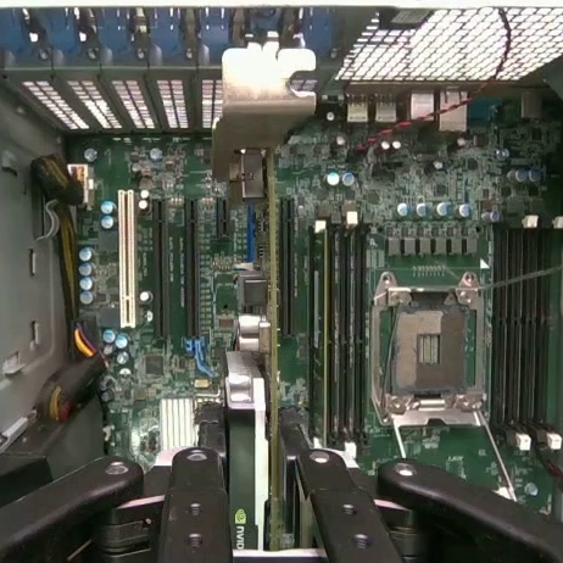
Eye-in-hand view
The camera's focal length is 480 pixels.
the CPU socket near (425, 328) width across ... 0.08 meters.
the CPU socket near (425, 328) depth estimate ... 0.32 meters.
depth to the motherboard near (412, 230) ... 0.32 meters.
